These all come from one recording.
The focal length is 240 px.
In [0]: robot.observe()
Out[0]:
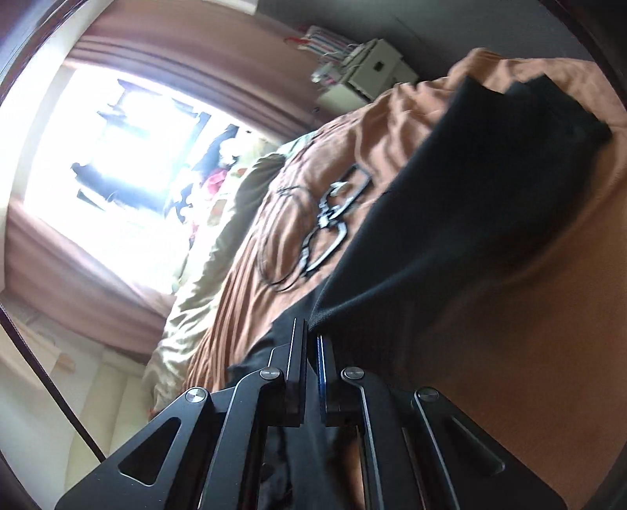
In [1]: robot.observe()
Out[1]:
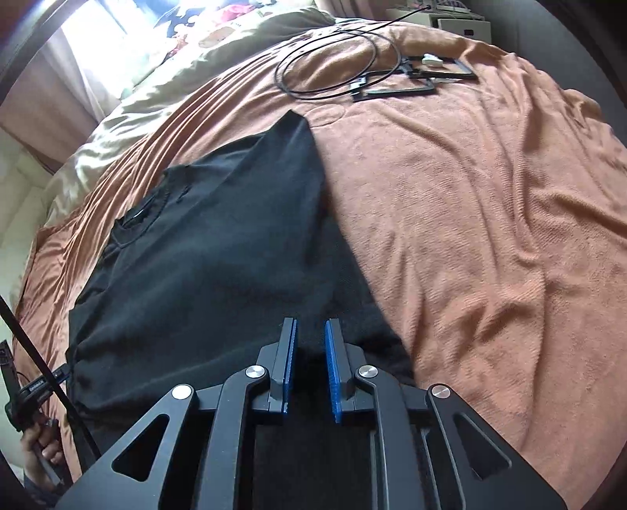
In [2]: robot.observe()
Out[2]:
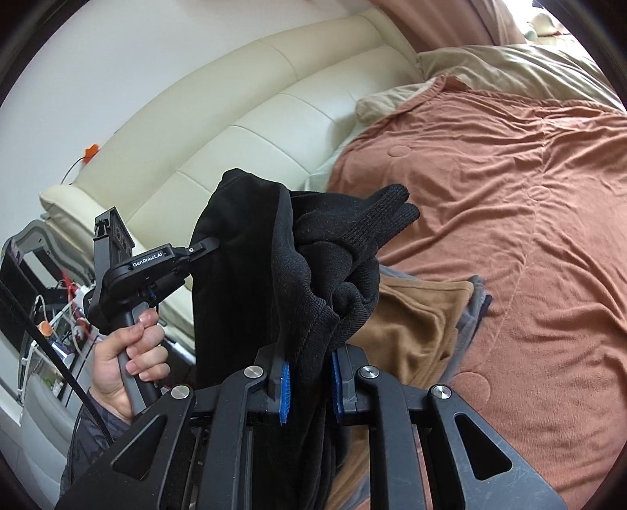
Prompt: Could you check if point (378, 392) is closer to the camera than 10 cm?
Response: Yes

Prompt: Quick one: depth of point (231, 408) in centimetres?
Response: Roughly 6.0 cm

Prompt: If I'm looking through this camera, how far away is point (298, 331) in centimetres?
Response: Roughly 9.1 cm

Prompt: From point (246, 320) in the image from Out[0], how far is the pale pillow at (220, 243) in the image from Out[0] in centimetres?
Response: Roughly 48.3 cm

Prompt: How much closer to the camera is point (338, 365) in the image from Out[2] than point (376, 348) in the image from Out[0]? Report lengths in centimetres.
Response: 5.4 cm

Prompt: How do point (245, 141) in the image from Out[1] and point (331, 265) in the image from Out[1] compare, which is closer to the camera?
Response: Point (331, 265) in the image from Out[1]

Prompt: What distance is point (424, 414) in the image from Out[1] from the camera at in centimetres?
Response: Roughly 6.1 cm

